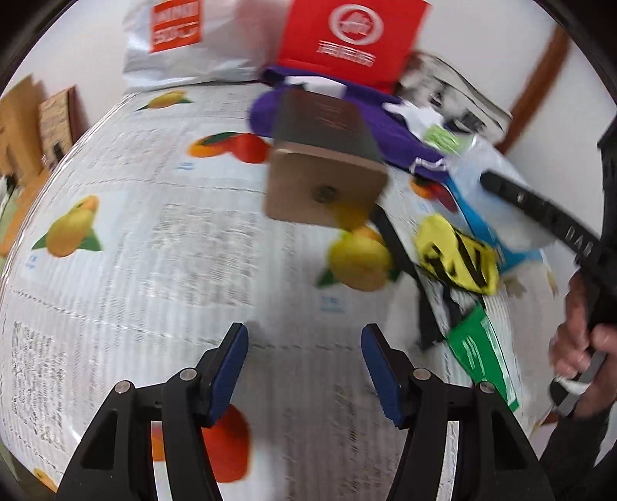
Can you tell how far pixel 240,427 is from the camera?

0.10 metres

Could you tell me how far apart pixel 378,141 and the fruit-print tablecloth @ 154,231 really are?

0.24 metres

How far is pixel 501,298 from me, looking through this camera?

0.20 metres

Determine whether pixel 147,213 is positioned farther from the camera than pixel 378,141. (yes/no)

no

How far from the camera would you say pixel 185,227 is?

0.15 metres

